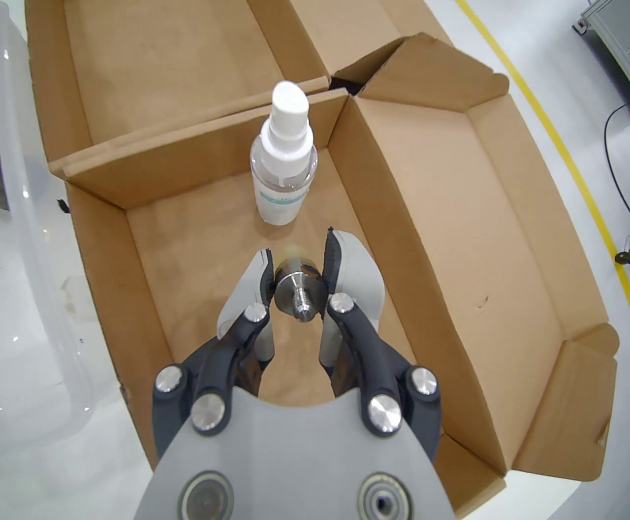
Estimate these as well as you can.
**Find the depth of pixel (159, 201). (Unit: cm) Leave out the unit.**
21.5

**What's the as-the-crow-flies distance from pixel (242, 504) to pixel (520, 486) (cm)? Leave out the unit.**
37.6

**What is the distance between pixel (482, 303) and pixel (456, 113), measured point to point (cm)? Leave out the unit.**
22.7

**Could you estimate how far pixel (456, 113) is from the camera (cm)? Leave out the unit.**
27.1

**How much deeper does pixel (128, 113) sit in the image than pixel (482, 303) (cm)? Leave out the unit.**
3.2

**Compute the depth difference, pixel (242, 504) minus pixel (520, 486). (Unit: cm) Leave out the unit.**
-18.0

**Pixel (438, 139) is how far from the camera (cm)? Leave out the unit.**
22.8

